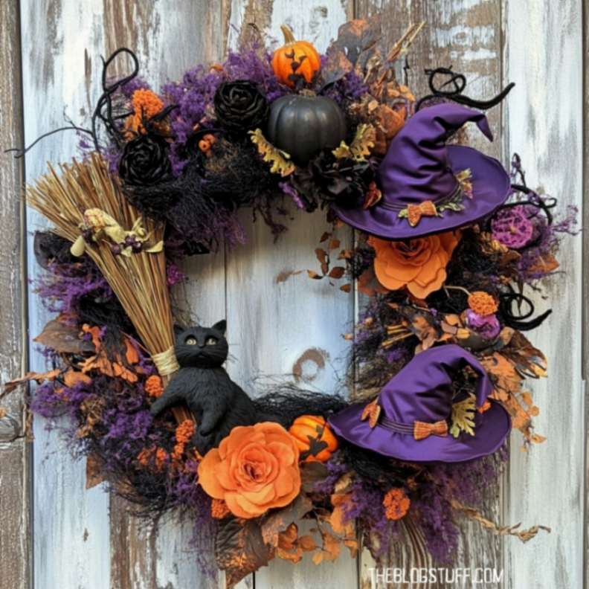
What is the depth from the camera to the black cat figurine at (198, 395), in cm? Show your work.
Edge pixels: (176, 329), (217, 444)
Actual span parallel to the image plane ≈ 20.2 cm
Apparent span = √((217 - 176)² + (444 - 329)²) = 122 px
Focal length ≈ 600 px
Distance = focal length × actual span / apparent span = 600 × 20.2 / 122 = 99.3 cm
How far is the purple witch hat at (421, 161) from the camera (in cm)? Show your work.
Edge pixels: (337, 216), (493, 158)
Actual span parallel to the image plane ≈ 27.2 cm
Apparent span = √((493 - 337)² + (216 - 158)²) = 166 px
Distance = focal length × actual span / apparent span = 600 × 27.2 / 166 = 98.3 cm
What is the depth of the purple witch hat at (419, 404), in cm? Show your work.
Edge pixels: (328, 418), (510, 418)
Actual span parallel to the image plane ≈ 28.8 cm
Apparent span = 510 - 328 = 182 px
Distance = focal length × actual span / apparent span = 600 × 28.8 / 182 = 94.9 cm
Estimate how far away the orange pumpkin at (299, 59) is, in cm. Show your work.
Edge pixels: (288, 26), (289, 87)
Actual span parallel to the image plane ≈ 10.0 cm
Apparent span = √((289 - 288)² + (87 - 26)²) = 61 px
Distance = focal length × actual span / apparent span = 600 × 10.0 / 61 = 98.4 cm
